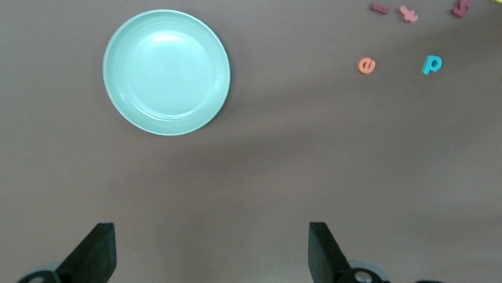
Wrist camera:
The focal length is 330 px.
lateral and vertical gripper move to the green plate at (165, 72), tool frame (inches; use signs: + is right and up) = -4.0, 3.3
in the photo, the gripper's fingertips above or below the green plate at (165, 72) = below
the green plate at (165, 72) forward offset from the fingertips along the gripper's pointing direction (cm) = 37.5
